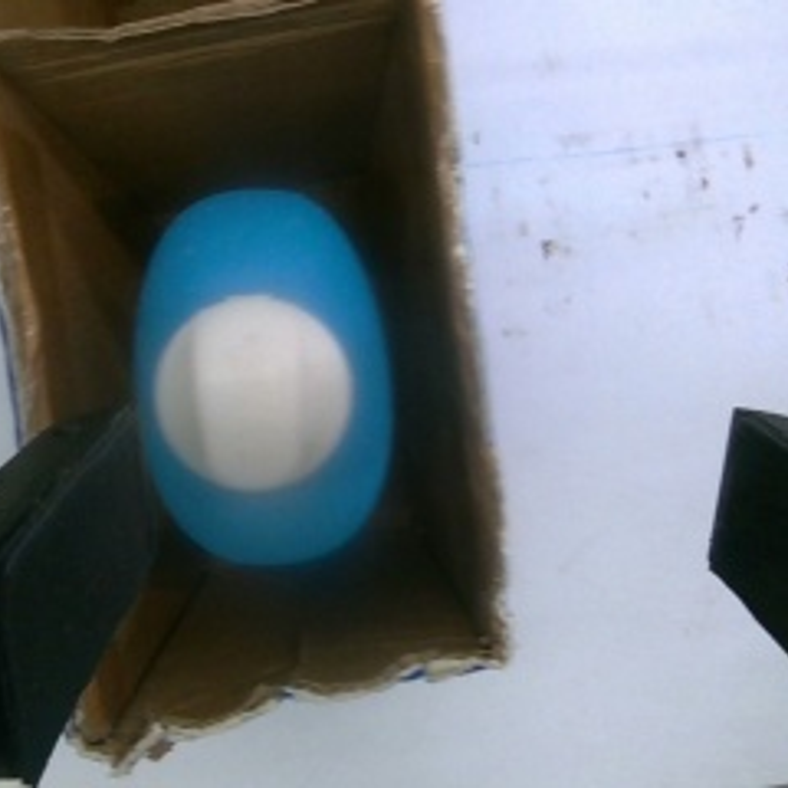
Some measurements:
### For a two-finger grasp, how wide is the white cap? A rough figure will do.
33 mm

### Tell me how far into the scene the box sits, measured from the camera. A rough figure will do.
190 mm

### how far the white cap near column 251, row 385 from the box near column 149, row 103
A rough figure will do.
116 mm

